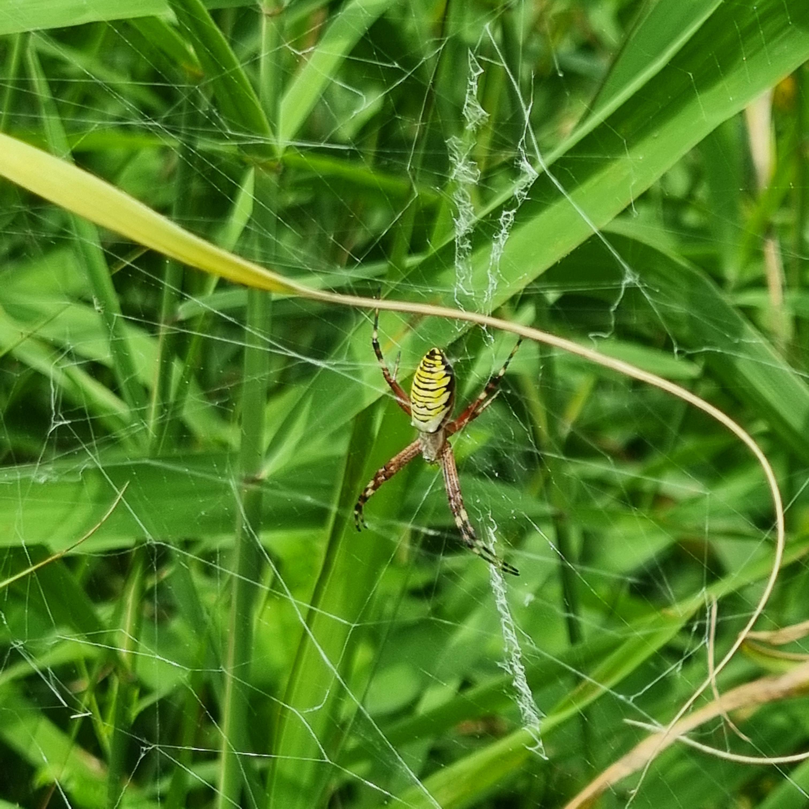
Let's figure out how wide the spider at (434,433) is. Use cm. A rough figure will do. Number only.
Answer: 3
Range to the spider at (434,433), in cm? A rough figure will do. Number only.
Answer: 22
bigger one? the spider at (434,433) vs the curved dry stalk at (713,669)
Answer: spider
